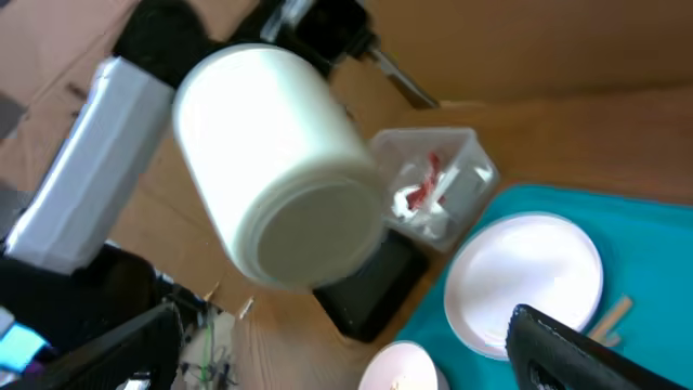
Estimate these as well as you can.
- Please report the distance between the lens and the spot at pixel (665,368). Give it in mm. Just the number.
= 285
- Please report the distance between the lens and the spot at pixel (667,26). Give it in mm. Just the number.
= 394
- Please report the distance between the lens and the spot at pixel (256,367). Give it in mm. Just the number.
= 731
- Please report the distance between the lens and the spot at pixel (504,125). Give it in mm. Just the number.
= 651
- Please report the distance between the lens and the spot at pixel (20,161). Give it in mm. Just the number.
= 812
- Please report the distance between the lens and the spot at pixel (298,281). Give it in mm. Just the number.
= 120
